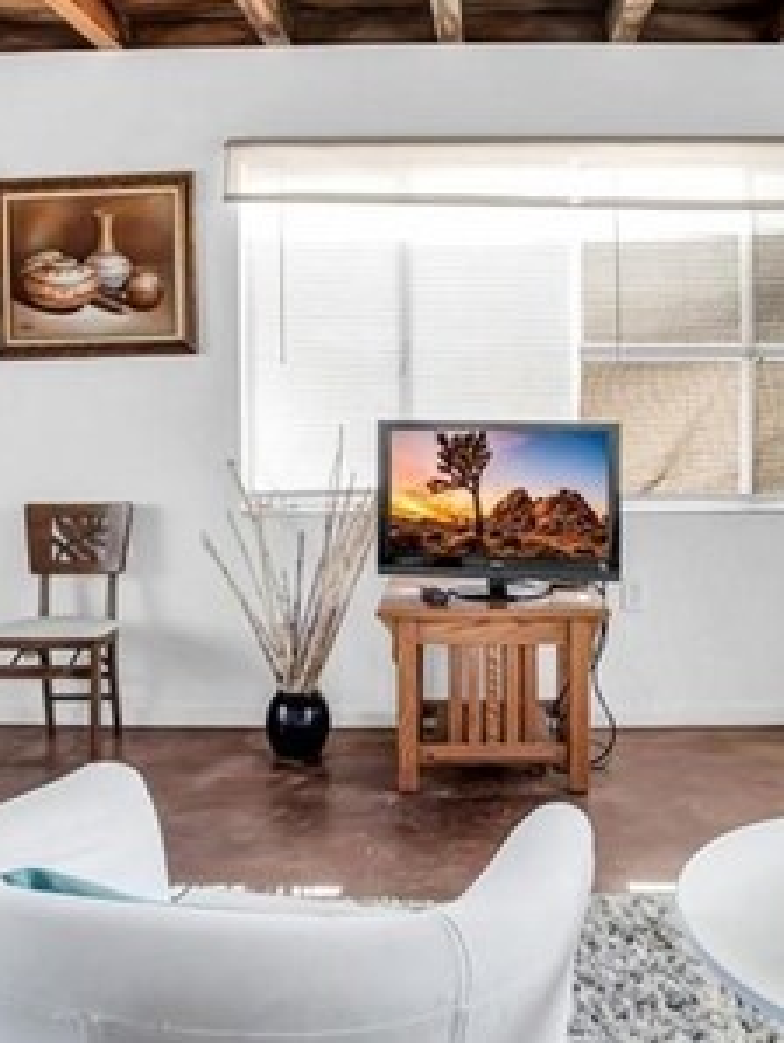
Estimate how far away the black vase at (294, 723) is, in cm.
342.2
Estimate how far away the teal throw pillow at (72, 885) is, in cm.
118.5
